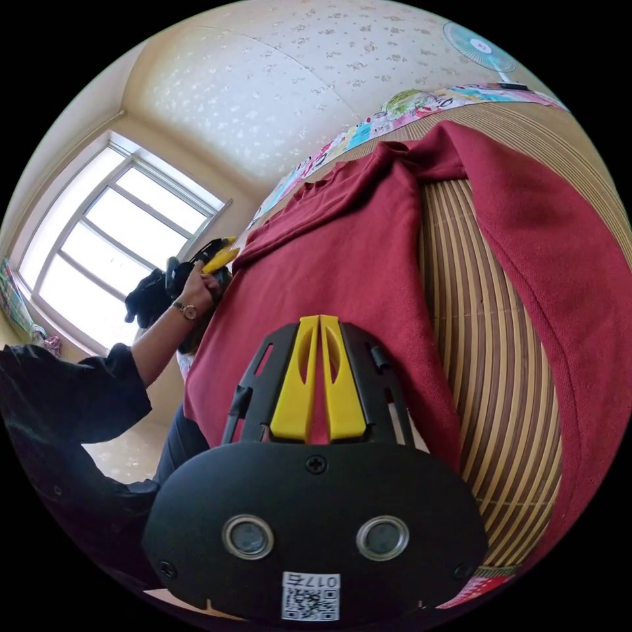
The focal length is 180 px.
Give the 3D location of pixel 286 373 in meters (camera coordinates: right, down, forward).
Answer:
(-0.013, 0.024, 0.080)

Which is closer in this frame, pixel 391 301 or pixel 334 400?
pixel 334 400

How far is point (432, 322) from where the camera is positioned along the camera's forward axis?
3.85 inches

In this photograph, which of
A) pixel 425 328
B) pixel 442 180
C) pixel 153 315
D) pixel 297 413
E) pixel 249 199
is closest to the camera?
pixel 297 413

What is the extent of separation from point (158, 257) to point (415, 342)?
185.1cm

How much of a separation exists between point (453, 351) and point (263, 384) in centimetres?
9.7

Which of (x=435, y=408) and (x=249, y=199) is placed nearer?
(x=435, y=408)

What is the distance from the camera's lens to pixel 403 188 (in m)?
0.146

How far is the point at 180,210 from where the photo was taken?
1245mm

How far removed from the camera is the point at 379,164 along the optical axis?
167mm

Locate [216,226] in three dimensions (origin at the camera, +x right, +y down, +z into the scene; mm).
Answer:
(-867, -823, 1346)

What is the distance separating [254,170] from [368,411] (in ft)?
6.165

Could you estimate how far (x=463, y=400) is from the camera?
0.222 feet

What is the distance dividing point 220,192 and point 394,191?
1818 mm

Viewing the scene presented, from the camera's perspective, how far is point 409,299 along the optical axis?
4.00 inches

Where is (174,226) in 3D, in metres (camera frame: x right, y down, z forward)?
(-1.258, -0.839, 1.219)

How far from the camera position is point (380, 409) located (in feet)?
0.210

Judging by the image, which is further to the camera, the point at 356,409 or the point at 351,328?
the point at 351,328

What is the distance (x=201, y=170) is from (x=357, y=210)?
192.2cm

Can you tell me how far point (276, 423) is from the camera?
6.0 cm

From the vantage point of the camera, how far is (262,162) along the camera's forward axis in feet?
3.806

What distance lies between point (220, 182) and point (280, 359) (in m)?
1.969

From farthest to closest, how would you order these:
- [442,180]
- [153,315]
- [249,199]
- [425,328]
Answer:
[249,199]
[153,315]
[442,180]
[425,328]
